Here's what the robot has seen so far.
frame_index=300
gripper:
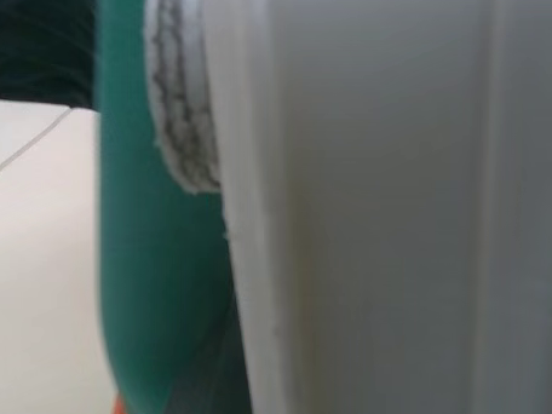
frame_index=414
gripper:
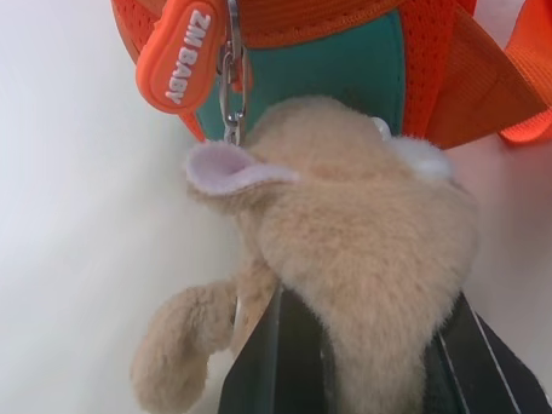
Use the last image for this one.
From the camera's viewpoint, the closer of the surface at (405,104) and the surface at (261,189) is the surface at (261,189).
